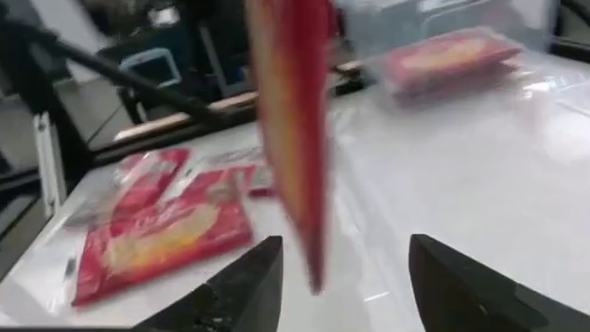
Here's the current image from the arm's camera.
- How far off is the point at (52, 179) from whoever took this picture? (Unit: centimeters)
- 51.8 centimeters.
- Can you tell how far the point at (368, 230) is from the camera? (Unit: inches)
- 11.9 inches.
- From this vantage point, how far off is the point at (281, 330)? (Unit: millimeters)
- 240 millimeters.
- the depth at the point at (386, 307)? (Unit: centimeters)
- 23.3 centimeters.
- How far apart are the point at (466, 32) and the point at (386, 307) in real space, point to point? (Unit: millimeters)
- 346 millimeters.
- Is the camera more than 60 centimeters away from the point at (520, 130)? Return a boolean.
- False
